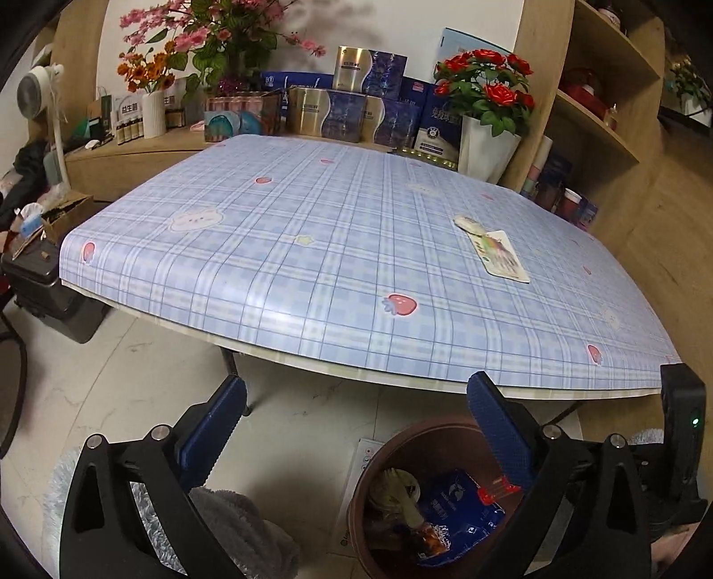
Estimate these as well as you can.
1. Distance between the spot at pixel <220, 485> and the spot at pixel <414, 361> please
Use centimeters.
about 55.3 cm
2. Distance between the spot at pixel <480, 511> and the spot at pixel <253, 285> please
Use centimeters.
about 42.0 cm
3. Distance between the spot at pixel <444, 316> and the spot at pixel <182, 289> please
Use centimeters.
about 23.0 cm
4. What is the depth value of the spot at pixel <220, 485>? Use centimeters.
about 44.4 cm
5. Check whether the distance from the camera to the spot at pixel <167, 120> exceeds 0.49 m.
yes
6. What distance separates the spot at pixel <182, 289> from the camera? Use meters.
about 0.207 m
